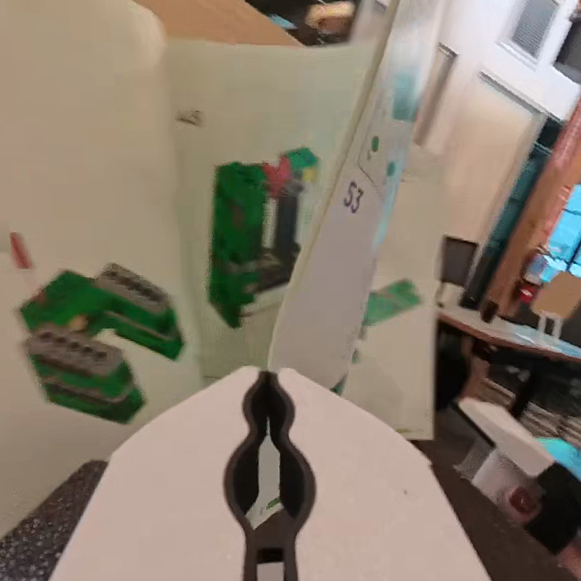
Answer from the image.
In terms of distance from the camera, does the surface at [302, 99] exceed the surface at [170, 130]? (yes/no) yes
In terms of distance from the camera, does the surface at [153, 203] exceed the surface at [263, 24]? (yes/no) no
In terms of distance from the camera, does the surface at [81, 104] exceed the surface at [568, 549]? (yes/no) no
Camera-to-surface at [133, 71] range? The surface at [133, 71] sits 23.0 cm from the camera.
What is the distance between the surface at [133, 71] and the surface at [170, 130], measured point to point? Going straight from the surface at [133, 71] to the surface at [170, 130] covers 2.5 cm.
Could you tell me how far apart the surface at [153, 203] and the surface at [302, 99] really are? The estimated distance from the surface at [302, 99] to the surface at [153, 203] is 10.6 cm.
